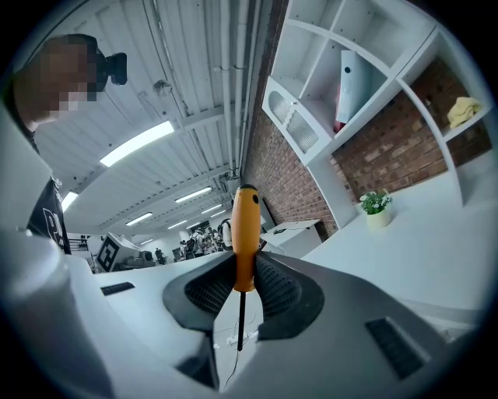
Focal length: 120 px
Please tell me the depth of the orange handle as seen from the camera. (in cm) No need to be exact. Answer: 10 cm.
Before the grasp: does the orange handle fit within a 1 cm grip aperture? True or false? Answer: False.
